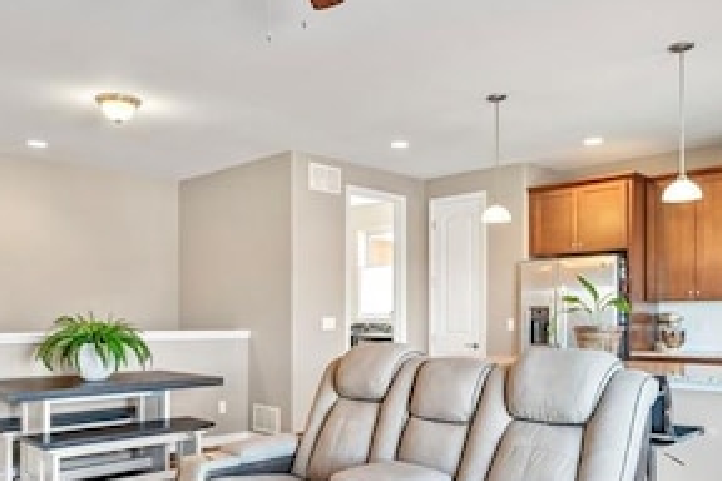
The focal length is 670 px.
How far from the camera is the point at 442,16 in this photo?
337cm

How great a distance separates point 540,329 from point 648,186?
61.6 inches

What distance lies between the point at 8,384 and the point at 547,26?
4.15 meters

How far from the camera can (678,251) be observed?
19.3ft

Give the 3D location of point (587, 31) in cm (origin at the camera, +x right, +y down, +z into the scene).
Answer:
(114, -103, 357)

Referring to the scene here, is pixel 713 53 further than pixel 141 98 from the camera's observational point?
No

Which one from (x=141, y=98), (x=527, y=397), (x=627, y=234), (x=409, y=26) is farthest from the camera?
(x=627, y=234)

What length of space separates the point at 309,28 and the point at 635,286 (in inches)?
149

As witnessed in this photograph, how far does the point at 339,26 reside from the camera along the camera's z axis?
137 inches

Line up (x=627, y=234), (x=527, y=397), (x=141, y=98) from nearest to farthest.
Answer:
(x=527, y=397) → (x=141, y=98) → (x=627, y=234)

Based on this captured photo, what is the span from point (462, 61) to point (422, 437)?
2220 mm

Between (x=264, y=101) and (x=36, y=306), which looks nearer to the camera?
(x=264, y=101)

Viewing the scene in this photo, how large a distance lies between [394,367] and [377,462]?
48cm

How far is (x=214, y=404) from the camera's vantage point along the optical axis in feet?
19.6

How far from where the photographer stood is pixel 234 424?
6099 millimetres

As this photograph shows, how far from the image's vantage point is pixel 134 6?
3259mm

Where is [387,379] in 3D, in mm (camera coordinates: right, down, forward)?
(117, 646, 3009)

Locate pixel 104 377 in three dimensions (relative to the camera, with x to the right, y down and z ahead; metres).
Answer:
(-1.84, 1.00, 4.71)

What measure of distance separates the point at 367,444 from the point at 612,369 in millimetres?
1090

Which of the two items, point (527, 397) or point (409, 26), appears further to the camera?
point (409, 26)

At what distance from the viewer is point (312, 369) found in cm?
596

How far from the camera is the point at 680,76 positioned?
421 cm

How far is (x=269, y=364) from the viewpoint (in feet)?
19.8
